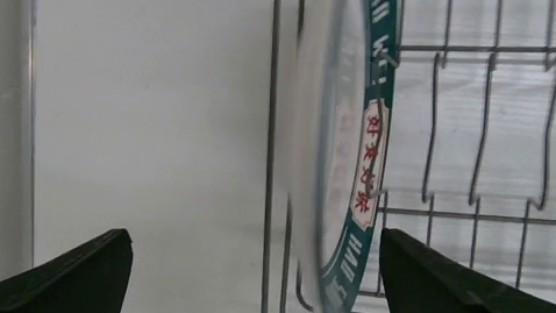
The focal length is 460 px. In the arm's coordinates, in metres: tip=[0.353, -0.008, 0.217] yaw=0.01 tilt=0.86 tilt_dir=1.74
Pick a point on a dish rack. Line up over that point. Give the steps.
Dish rack: at (513, 170)
Spot straight below the gripper: (311, 199)
Offset right in the picture ~ 0.140 m
Offset up in the picture ~ 0.021 m
Picture right, in the arm's axes = (cos(yaw), sin(yaw)) = (cos(0.01), sin(0.01)) = (1.000, 0.010)
Picture up, in the arm's axes = (-sin(yaw), cos(yaw)) = (-0.010, 1.000)
Move = offset right * picture right + offset up * picture up = 0.140 * (1.000, 0.010) + 0.021 * (-0.010, 1.000) = (0.140, 0.022) m
Target = tip + move = (0.353, -0.008) + (0.140, 0.022) = (0.493, 0.014) m
Distance to move = sqrt(0.140**2 + 0.022**2) = 0.142 m
Lined up already (within 0.02 m)? 0.142 >= 0.02, so no
